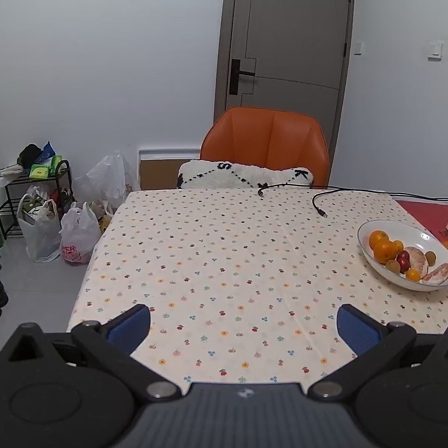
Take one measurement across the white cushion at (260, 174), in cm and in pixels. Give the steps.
Physical span: about 48.2 cm
Edge pixels: (178, 174), (312, 174)
Span in pixels = 312 - 178 = 134 px
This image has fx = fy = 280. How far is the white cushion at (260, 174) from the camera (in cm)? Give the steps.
Distance = focal length * physical span / span in pixels = 280 * 48.2 / 134 = 100.7 cm
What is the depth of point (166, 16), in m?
1.289
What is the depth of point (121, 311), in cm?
33.1
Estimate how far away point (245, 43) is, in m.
1.473
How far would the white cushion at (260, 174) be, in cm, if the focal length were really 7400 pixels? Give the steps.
Distance = focal length * physical span / span in pixels = 7400 * 48.2 / 134 = 2661.8 cm
